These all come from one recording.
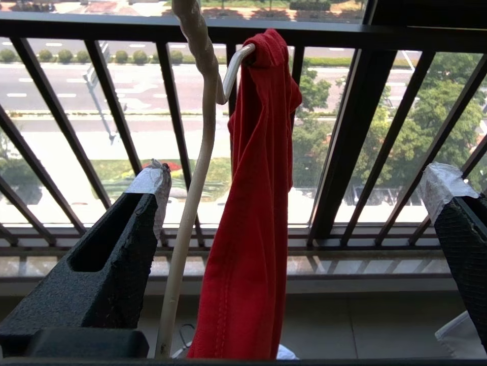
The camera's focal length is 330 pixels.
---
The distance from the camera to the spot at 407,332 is 1.22 m.
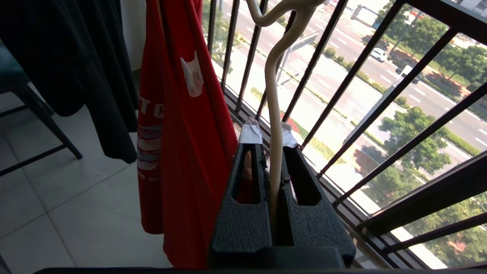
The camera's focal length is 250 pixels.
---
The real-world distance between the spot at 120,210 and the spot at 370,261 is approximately 1.02 m.
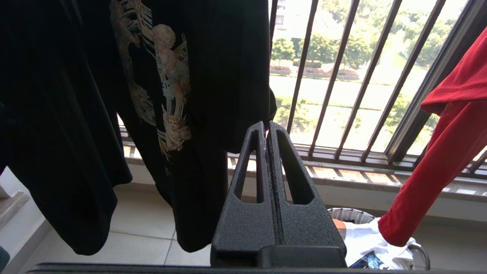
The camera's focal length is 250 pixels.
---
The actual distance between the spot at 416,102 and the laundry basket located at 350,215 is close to 0.58 m.
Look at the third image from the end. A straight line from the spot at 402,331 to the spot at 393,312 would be 0.07 m long.
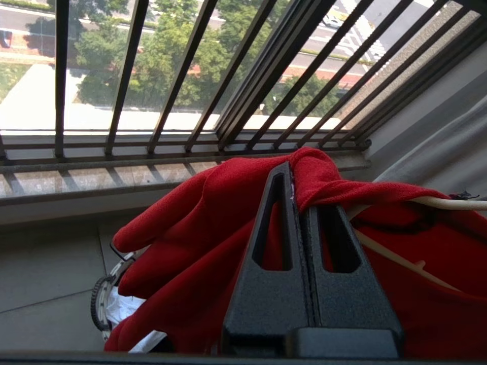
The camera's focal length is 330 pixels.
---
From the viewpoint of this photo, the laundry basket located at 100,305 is 0.85 m away.
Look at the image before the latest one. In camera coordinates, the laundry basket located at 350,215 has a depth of 1.01 m.
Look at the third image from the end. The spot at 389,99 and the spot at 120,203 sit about 0.99 m from each other.
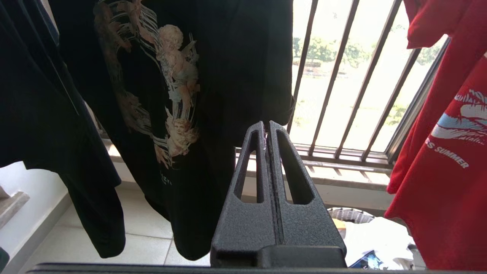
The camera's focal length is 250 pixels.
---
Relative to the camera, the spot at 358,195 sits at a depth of 1.28 m.
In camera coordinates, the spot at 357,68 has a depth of 1.01 m.
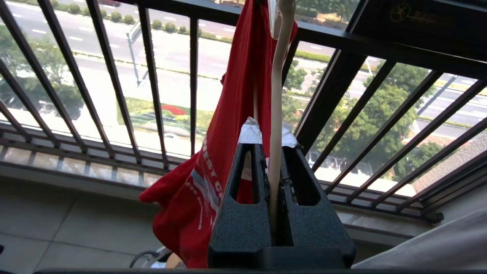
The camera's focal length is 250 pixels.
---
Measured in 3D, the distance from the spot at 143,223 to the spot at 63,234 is 0.39 m.
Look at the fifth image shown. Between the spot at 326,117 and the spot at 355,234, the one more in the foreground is the spot at 355,234.
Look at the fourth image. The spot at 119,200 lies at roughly 1.21 m from the camera.
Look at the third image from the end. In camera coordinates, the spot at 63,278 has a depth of 1.16 m.
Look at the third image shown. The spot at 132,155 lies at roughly 1.26 m from the camera.
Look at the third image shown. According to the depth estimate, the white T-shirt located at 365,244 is 0.87 m from the camera.
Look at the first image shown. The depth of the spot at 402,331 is 1.23 m.
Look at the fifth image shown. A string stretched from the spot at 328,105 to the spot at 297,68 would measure 0.24 m.
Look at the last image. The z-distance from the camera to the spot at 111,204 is 1.33 m.
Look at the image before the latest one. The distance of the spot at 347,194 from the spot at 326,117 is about 0.43 m.
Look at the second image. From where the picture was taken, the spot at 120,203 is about 0.91 m away.
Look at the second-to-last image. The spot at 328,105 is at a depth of 1.14 m.
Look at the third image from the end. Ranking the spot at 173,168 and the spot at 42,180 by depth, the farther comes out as the spot at 173,168.
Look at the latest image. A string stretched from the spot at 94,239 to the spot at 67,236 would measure 0.13 m.
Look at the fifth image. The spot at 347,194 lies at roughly 1.28 m from the camera.
